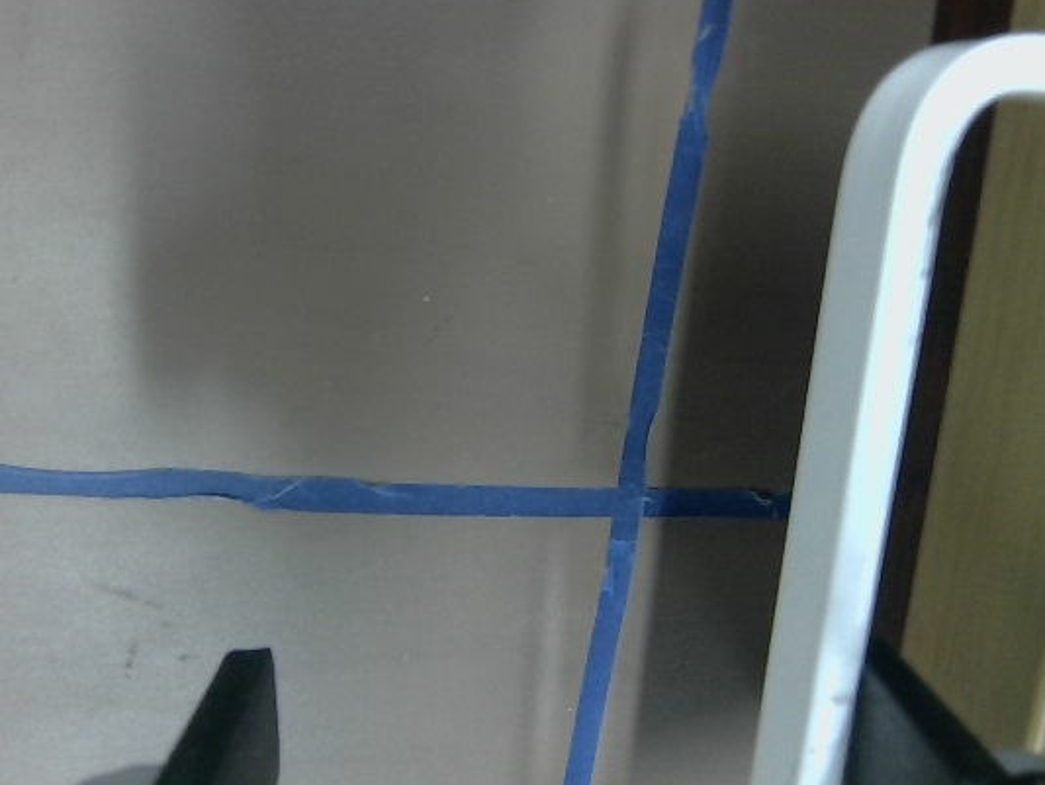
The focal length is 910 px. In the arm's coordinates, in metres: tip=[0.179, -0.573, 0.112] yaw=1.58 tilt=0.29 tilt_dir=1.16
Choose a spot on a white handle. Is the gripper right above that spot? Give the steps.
White handle: pixel (881, 455)
Going straight down, the gripper lands at: (413, 448)
Error right in the image ≈ 0.052 m
Error up in the image ≈ 0.040 m
Image right, in the arm's axes = (cos(yaw), sin(yaw)) = (cos(1.58), sin(1.58)) = (-0.009, 1.000)
Image up, in the arm's axes = (-sin(yaw), cos(yaw)) = (-1.000, -0.009)
Move = error right × image right + error up × image up = 0.052 × (-0.009, 1.000) + 0.040 × (-1.000, -0.009) = (-0.040, 0.052) m
Target = tip + move = (0.179, -0.573) + (-0.040, 0.052) = (0.139, -0.521) m
Distance to move = √((-0.040)² + 0.052²) = 0.066 m
Lined up (within 0.02 m)? 0.066 ≥ 0.02, so no
